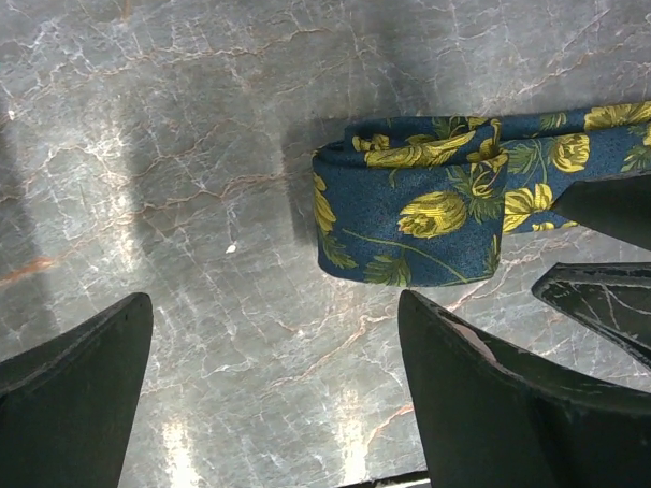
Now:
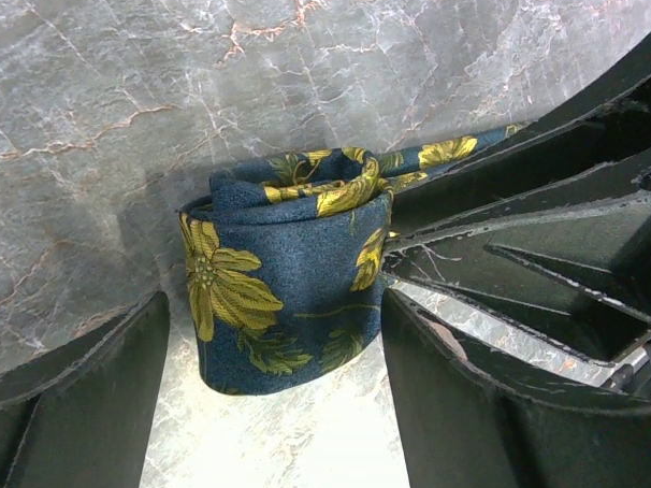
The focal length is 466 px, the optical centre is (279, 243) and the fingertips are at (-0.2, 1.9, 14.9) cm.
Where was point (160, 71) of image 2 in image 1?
[321, 0]
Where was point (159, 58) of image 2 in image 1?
out of view
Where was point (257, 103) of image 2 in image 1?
[397, 33]
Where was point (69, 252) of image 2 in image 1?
[232, 127]
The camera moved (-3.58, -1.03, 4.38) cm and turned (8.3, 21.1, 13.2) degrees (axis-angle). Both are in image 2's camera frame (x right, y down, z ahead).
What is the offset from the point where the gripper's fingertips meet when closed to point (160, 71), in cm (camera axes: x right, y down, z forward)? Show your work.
In image 1: (321, 0)
Lens distortion: small
Corrected for the turn = (321, 0) rotated by (-8.3, -21.1, -13.2) degrees = (100, 86)
Disparity in x = 100 - 160 = -60 px
Pixels from centre = 100 - 279 = -179 px
Depth = (focal length * move right - pixels from centre * move ahead) / disparity = (466 * (-3.58) - (-179) * 4.38) / (-60) = (-1668.28 - (-784.02)) / (-60) = -884.26 / (-60) = 14.7 cm
Right of the camera = (x - centre x) * depth / focal length = (160 - 279) * 14.7 / 466 = -3.8 cm
Down from the camera = (y - centre y) * depth / focal length = (71 - 243) * 14.7 / 466 = -5.4 cm
From the fingertips = (right, down, depth) - fingertips = (-3.8, -5.4, 14.7) - (-0.2, 1.9, 14.9) = (-3.6, -7.3, -0.2) cm
Between the fingers? no
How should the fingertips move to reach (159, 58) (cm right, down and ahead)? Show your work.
In image 1: out of view, so can't triangulate
Depth: about 14.8 cm
Right of the camera = (x - centre x) * depth / focal length = (159 - 279) * 14.8 / 466 = -3.8 cm
Down from the camera = (y - centre y) * depth / focal length = (58 - 243) * 14.8 / 466 = -5.9 cm
From the fingertips = (right, down, depth) - fingertips = (-3.8, -5.9, 14.8) - (-0.2, 1.9, 14.9) = (-3.6, -7.8, -0.1) cm
Between the fingers? no
